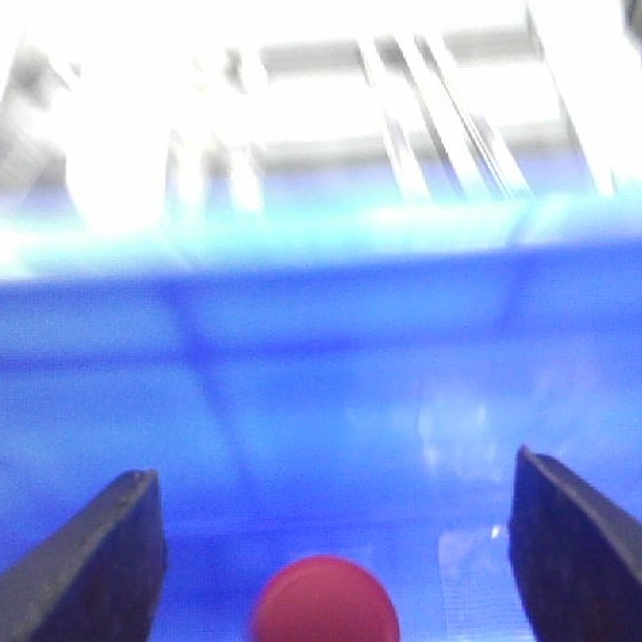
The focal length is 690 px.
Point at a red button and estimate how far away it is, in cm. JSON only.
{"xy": [324, 622], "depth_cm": 19.3}
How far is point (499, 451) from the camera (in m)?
0.24
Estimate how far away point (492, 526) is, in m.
0.28
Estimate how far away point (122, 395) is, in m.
0.19
